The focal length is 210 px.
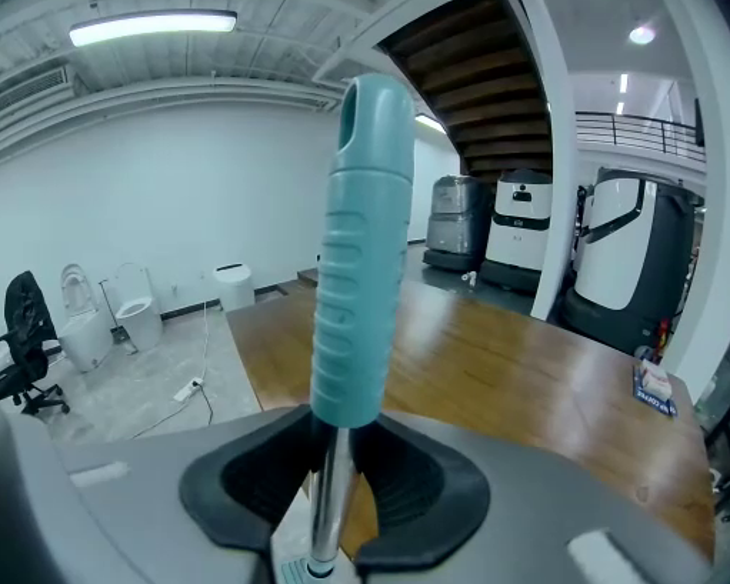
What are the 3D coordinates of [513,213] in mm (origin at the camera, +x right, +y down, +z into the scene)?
(1274, -666, 1626)

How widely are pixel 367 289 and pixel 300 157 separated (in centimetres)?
314.6

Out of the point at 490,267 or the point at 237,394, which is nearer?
the point at 237,394

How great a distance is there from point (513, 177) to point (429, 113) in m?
2.305

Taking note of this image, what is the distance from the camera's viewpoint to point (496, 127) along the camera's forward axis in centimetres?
194.4

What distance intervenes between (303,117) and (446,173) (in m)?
3.059

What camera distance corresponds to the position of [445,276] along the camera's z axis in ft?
7.429

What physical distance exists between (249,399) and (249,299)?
122.7cm

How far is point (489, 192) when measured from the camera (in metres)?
2.187

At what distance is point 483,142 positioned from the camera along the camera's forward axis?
2254 millimetres

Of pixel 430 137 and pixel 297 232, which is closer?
pixel 297 232

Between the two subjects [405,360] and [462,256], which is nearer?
[405,360]

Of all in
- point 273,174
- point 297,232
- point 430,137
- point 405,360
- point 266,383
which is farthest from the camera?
point 430,137

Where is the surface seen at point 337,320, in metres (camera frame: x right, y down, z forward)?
(-0.009, 0.009, 0.069)

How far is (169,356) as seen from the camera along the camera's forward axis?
1.360m

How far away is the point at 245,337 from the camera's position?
426 millimetres

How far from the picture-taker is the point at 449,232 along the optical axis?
7.570ft

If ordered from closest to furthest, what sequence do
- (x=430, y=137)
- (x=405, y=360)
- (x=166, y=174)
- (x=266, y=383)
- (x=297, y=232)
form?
(x=266, y=383) → (x=405, y=360) → (x=166, y=174) → (x=297, y=232) → (x=430, y=137)

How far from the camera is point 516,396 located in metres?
0.267

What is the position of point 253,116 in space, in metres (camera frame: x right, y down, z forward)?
(-1.281, -2.155, 1.977)

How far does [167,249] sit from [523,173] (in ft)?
11.672

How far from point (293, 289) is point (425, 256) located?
165.5 centimetres

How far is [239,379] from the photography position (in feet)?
4.097
